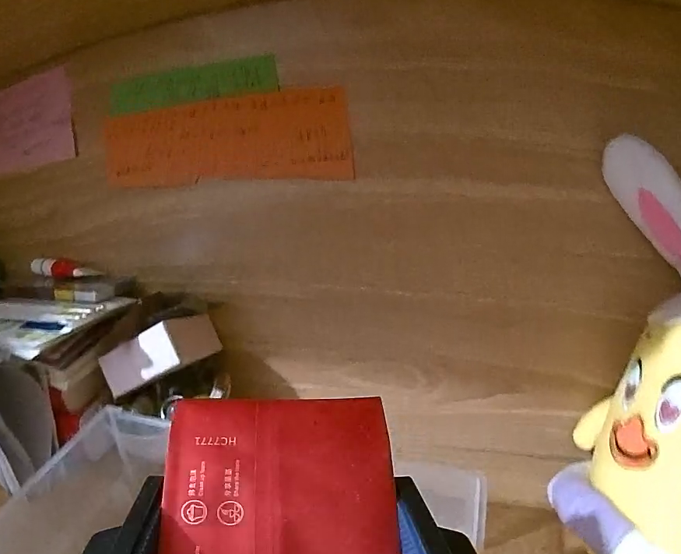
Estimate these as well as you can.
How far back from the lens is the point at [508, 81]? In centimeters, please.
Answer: 28.1 cm or so.
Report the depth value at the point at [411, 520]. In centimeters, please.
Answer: The point at [411, 520] sits about 9.1 cm away.
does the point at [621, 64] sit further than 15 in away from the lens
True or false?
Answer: False
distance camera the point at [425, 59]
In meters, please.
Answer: Roughly 0.289 m from the viewpoint.
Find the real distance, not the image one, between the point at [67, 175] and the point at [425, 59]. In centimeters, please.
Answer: It's about 31.5 cm.
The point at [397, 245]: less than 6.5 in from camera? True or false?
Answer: False
